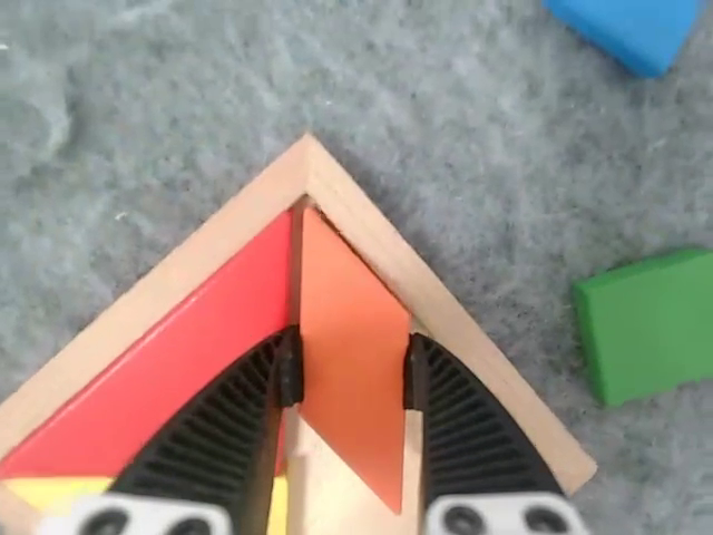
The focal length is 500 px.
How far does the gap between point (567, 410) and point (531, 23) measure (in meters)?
0.105

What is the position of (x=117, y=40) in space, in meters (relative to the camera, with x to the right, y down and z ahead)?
(-0.055, -0.050, 0.111)

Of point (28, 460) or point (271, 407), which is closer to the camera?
point (271, 407)

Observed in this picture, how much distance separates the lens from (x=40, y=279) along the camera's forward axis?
0.120 m

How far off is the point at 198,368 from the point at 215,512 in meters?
0.055

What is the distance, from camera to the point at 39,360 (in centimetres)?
12.4

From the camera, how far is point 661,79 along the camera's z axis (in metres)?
0.128

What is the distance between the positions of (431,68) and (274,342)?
0.247 ft

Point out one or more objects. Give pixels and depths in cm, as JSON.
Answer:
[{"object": "tray", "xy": [379, 250], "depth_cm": 12.0}, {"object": "flat orange wooden parallelogram", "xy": [351, 329], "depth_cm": 11.9}]

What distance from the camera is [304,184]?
115mm

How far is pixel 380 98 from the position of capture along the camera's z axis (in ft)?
0.396

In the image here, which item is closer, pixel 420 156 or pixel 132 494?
pixel 132 494

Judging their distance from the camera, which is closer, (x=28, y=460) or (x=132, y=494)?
(x=132, y=494)

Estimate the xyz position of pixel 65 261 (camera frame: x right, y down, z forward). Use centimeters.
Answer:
(-7.2, -0.2, 12.0)

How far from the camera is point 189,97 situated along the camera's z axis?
11.5 cm

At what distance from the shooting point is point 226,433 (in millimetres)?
90

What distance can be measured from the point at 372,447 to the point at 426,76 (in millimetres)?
91

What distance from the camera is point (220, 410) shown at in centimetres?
9.4
